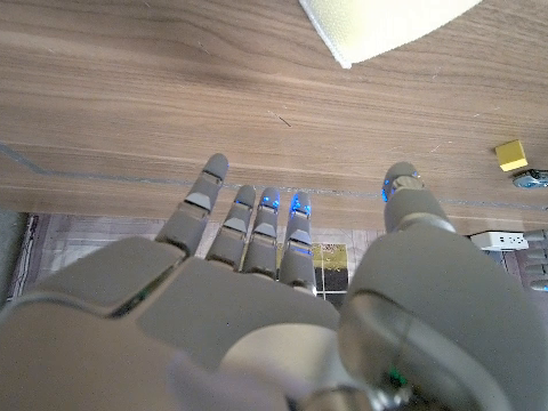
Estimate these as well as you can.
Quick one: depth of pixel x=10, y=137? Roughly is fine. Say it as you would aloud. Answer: thirty-four centimetres
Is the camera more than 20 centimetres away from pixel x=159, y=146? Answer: yes
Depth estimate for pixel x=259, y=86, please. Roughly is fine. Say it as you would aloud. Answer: twenty-five centimetres
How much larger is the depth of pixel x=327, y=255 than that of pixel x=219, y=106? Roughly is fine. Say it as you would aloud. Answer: forty-one centimetres
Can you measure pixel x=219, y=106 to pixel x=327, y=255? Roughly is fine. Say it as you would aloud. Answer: fifty-two centimetres
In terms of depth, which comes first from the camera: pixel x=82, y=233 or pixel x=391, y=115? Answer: pixel x=391, y=115
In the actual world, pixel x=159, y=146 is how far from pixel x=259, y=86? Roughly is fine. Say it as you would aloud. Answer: eighteen centimetres
